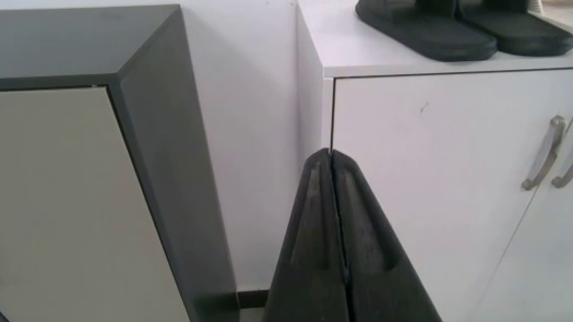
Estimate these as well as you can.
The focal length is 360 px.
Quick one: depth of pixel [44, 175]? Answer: 381mm
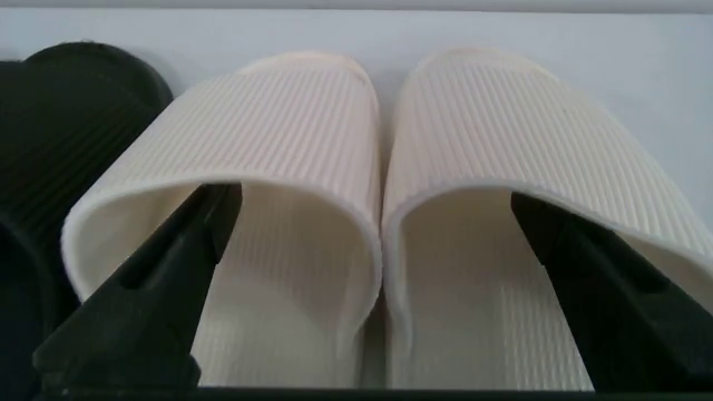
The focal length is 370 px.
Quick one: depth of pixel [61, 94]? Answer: 158mm
